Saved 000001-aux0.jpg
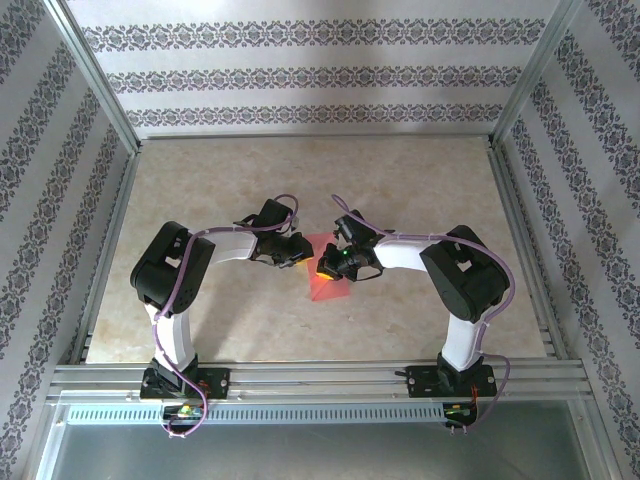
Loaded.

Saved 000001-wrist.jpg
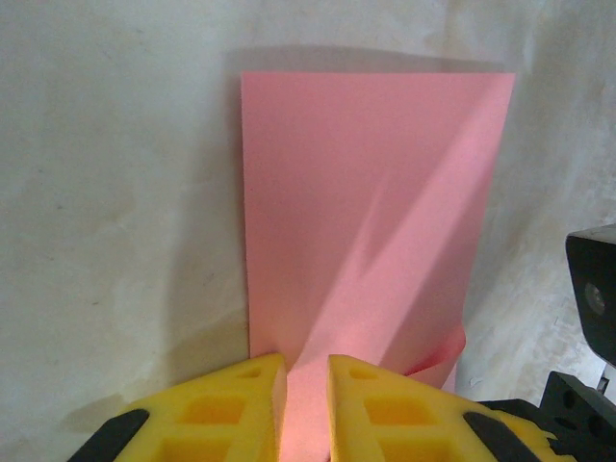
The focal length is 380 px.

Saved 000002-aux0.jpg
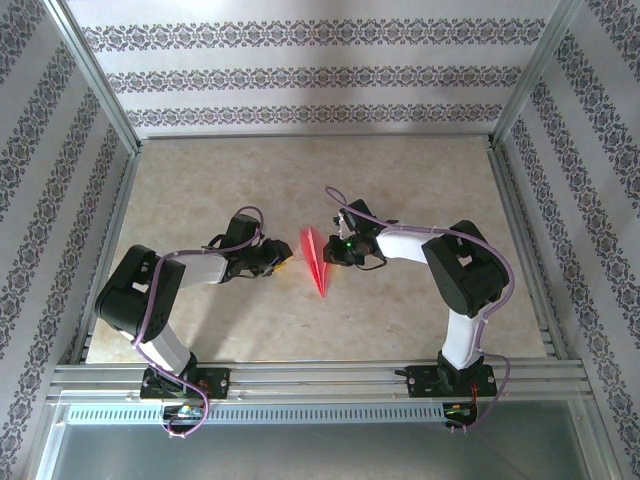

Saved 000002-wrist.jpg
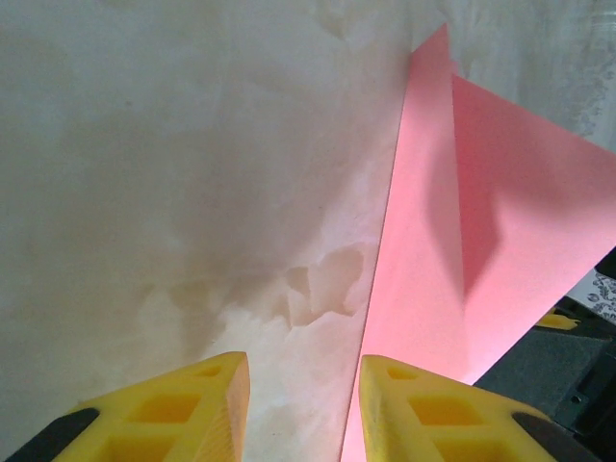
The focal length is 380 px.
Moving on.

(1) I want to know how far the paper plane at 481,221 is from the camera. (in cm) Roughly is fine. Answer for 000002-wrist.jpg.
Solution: 12 cm from the camera.
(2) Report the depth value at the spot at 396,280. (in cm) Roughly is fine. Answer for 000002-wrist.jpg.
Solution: Close to 14 cm.
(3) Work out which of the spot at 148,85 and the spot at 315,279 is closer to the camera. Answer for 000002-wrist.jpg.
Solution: I'd say the spot at 148,85.
